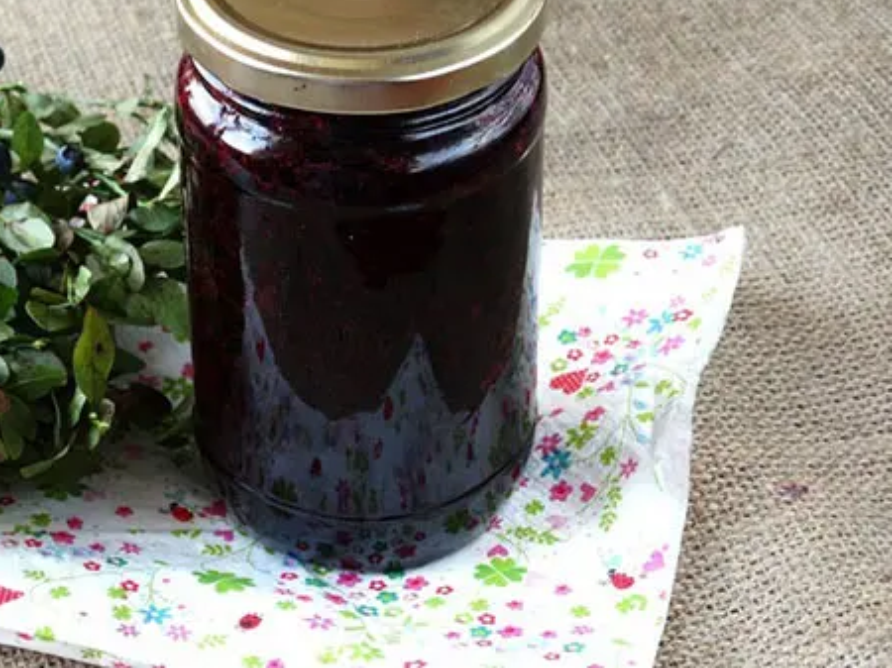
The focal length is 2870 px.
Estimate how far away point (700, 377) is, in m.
0.670
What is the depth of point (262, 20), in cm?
55.0
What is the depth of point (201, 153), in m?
0.573
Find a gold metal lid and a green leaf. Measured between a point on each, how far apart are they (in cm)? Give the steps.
Gold metal lid: pixel (359, 0), depth ≈ 55.6 cm
Green leaf: pixel (94, 355), depth ≈ 60.8 cm
Offset across the image ≈ 8.9 cm
Depth offset = 60.8 − 55.6 = 5.2 cm
Distance = √(offset across the image² + depth offset²) = √(8.9² + 5.2²) = 10.3 cm
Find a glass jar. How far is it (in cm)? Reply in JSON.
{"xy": [361, 219], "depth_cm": 56.0}
